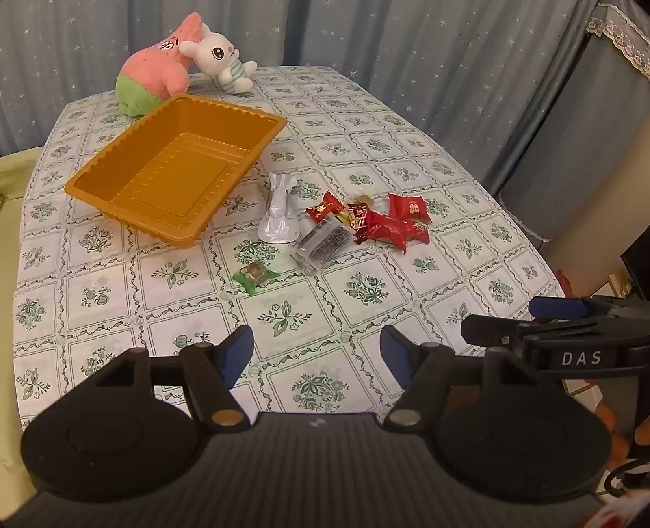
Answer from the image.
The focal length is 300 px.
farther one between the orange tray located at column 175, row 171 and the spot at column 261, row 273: The orange tray located at column 175, row 171.
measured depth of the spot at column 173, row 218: 36 centimetres.
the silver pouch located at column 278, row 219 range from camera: 38 centimetres.
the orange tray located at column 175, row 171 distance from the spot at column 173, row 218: 10 centimetres.
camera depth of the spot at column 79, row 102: 52 centimetres.
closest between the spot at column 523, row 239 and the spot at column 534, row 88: The spot at column 523, row 239.
